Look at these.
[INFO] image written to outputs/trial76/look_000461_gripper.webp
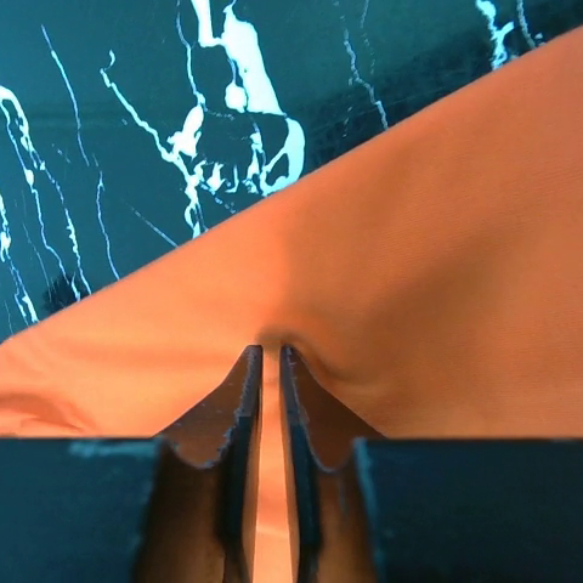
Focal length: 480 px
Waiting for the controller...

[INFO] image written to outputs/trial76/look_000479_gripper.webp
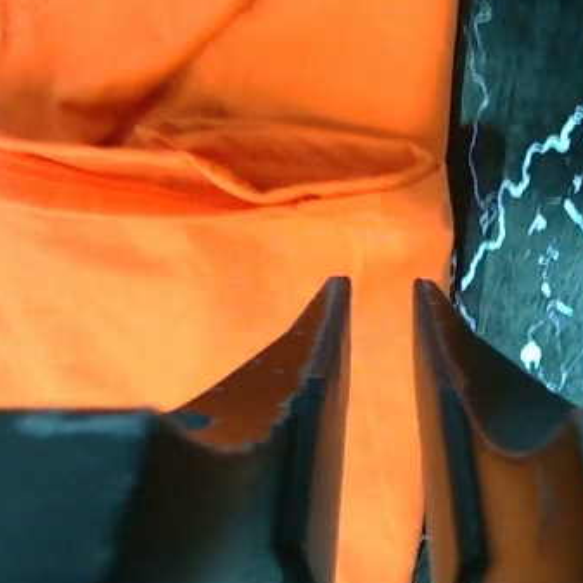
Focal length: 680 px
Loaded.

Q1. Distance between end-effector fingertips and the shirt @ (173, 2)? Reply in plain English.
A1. About 111 mm from the shirt @ (173, 2).

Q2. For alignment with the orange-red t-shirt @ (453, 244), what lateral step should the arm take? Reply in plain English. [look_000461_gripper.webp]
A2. 40 mm to the right, more or less.

